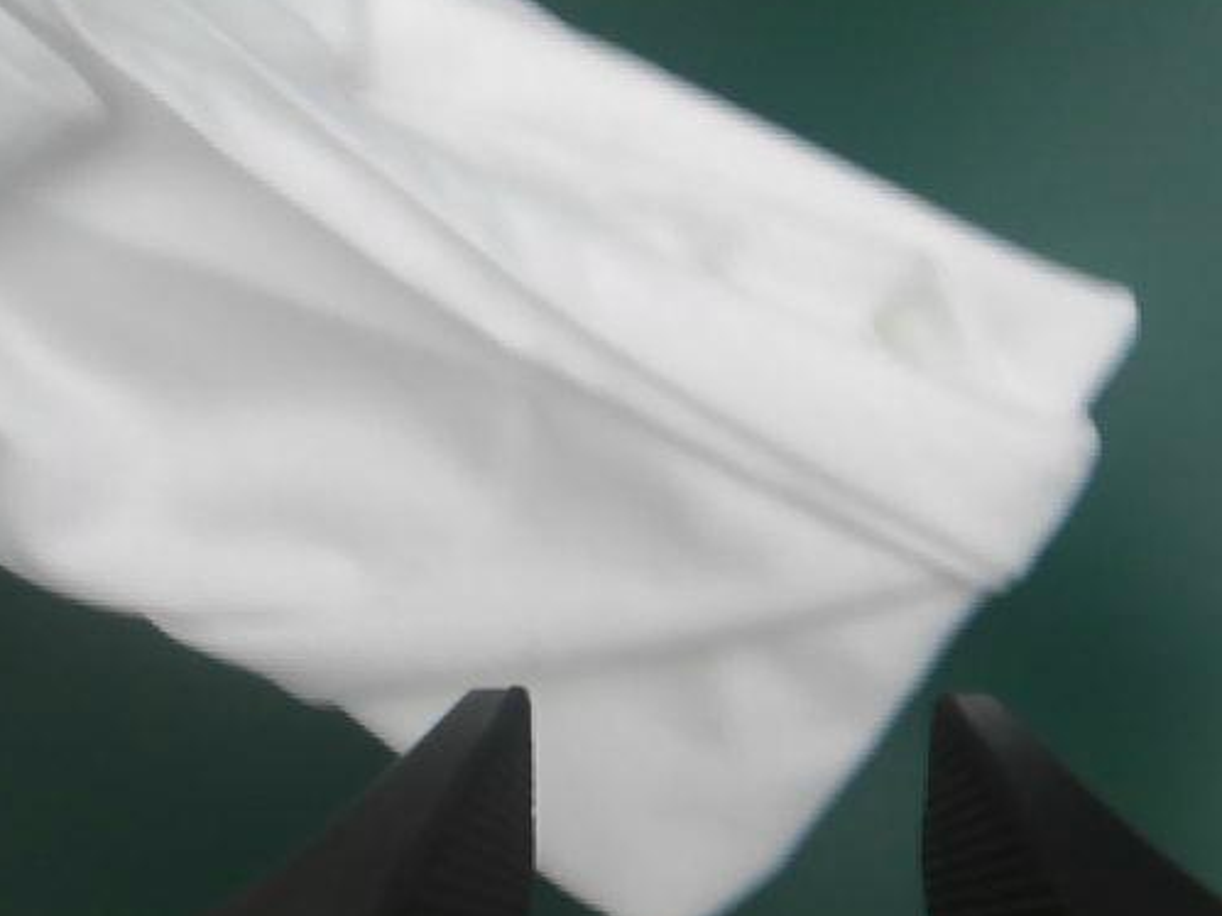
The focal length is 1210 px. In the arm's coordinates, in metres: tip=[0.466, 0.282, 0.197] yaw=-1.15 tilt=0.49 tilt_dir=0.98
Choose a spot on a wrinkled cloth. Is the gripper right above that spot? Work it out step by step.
Wrinkled cloth: at (400, 346)
Where the gripper would land: (872, 662)
Gap right in the picture ≈ -0.093 m
Gap up in the picture ≈ 0.059 m
Picture right, in the arm's axes = (cos(yaw), sin(yaw)) = (cos(-1.15), sin(-1.15)) = (0.408, -0.913)
Picture up, in the arm's axes = (-sin(yaw), cos(yaw)) = (0.913, 0.408)
Move = gap right × picture right + gap up × picture up = -0.093 × (0.408, -0.913) + 0.059 × (0.913, 0.408) = (0.016, 0.109) m
Goal = tip + move = (0.466, 0.282) + (0.016, 0.109) = (0.482, 0.391) m
Length of the move = √(0.016² + 0.109²) = 0.110 m
Lined up (within 0.02 m)? 0.110 ≥ 0.02, so no
